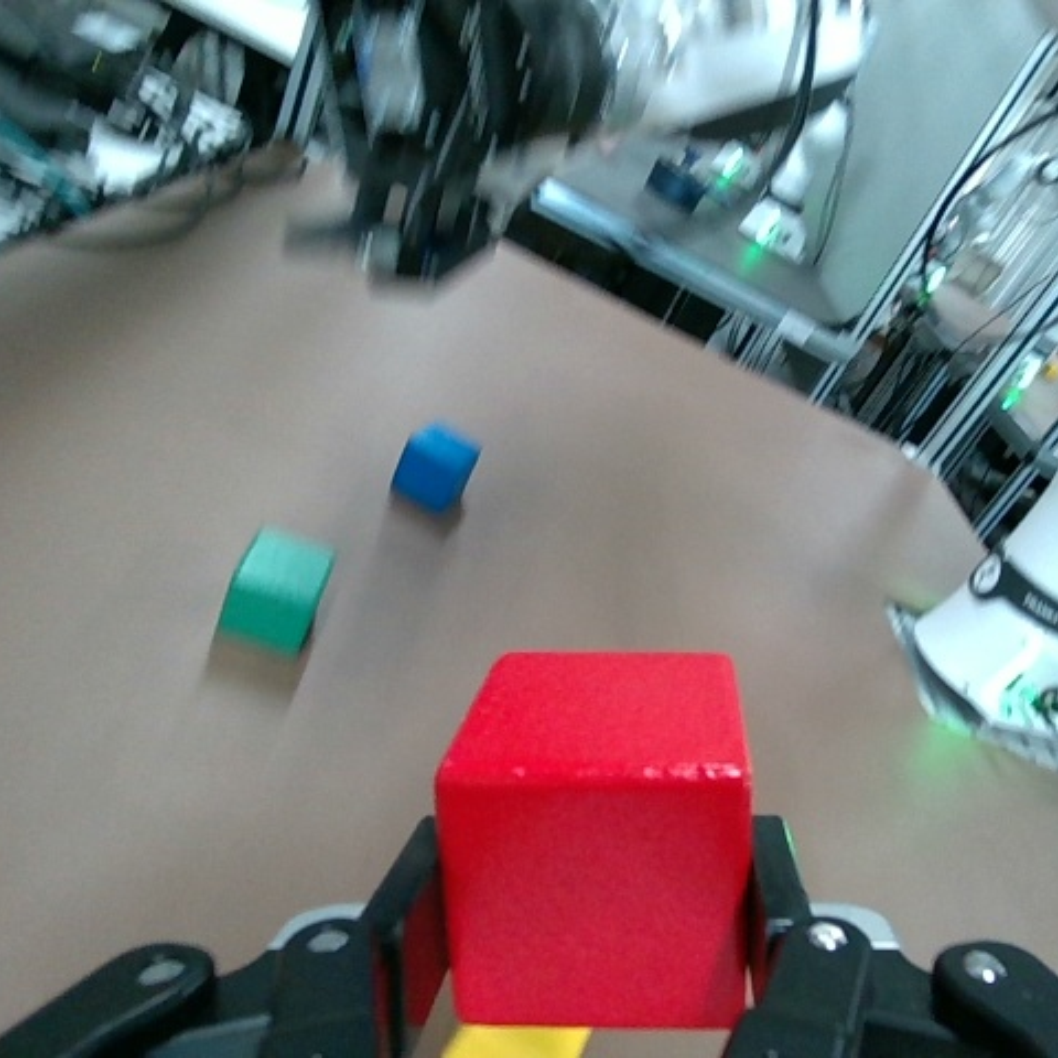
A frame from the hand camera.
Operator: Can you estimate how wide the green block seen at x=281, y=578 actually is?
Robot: 5.1 cm
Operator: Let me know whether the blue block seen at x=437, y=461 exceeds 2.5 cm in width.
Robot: yes
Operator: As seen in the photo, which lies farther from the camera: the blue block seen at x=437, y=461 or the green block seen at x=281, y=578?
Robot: the blue block
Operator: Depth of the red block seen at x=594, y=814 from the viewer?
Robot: 13.3 cm
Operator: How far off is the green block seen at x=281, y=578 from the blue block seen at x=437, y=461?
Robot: 22.5 cm
